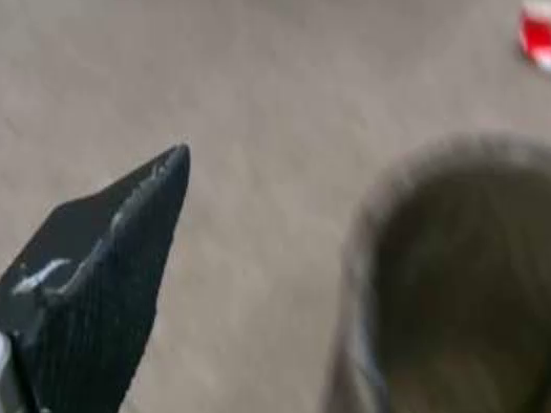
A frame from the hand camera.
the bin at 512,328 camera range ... 393 millimetres
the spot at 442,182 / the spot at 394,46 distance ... 542 millimetres
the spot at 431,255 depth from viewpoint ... 373 millimetres
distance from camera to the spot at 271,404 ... 469 millimetres
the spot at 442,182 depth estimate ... 338 millimetres
